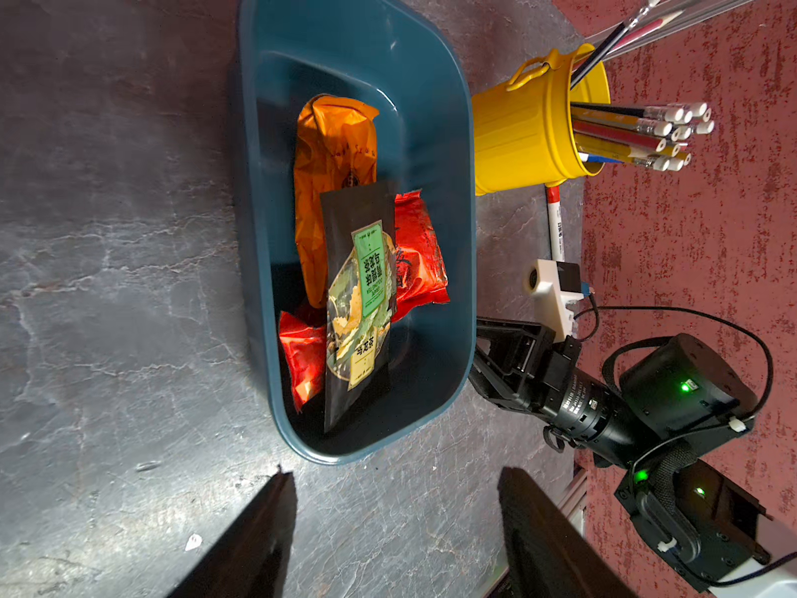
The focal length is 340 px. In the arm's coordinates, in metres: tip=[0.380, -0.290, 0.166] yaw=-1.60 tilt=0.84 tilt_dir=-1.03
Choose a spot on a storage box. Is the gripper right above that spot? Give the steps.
Storage box: pixel (353, 61)
Going straight down, the gripper lands at: (272, 403)
Offset right in the picture ≈ 0.080 m
Offset up in the picture ≈ 0.195 m
Picture right, in the arm's axes = (cos(yaw), sin(yaw)) = (cos(-1.60), sin(-1.60)) = (-0.029, -1.000)
Picture up, in the arm's axes = (-sin(yaw), cos(yaw)) = (1.000, -0.029)
Move = offset right × picture right + offset up × picture up = 0.080 × (-0.029, -1.000) + 0.195 × (1.000, -0.029) = (0.193, -0.086) m
Target = tip + move = (0.380, -0.290) + (0.193, -0.086) = (0.573, -0.376) m
Distance to move = √(0.193² + (-0.086)²) = 0.211 m
Lined up (within 0.02 m)? 0.211 ≥ 0.02, so no
